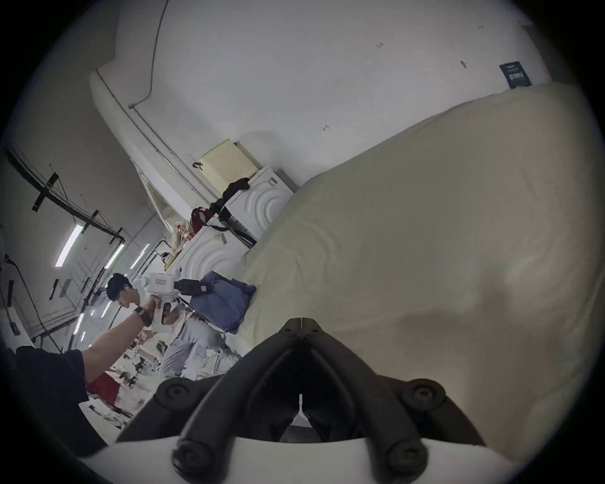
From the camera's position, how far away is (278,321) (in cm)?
39.5

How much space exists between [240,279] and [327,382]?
2.764ft

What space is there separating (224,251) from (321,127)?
1.099m

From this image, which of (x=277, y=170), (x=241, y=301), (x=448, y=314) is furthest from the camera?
(x=277, y=170)

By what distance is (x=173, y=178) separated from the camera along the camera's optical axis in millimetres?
1704

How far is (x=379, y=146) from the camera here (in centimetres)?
83.4

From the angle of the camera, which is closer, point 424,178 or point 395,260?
point 395,260

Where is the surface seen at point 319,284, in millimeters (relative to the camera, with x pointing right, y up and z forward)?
(37, -93, 389)

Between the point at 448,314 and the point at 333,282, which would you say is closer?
the point at 448,314

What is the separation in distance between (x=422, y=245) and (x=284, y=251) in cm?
50.8

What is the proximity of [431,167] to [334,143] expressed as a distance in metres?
0.938

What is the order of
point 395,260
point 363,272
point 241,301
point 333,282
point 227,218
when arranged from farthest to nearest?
point 227,218 → point 241,301 → point 333,282 → point 363,272 → point 395,260

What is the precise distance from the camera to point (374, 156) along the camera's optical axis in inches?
29.70

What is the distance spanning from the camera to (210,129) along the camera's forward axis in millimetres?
1568

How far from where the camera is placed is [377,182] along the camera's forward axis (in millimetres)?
532

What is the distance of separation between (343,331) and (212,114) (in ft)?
6.895

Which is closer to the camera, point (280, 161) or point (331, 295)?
point (331, 295)

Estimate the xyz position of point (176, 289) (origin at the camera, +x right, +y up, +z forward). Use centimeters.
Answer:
(-39.8, -14.8, 46.0)

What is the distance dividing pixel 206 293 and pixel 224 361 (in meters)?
0.924

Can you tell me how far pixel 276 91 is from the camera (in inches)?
38.98

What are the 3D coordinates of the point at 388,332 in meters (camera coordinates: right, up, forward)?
(0.115, -0.122, 0.205)

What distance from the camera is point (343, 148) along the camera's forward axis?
1138mm

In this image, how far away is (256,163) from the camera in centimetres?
170.8
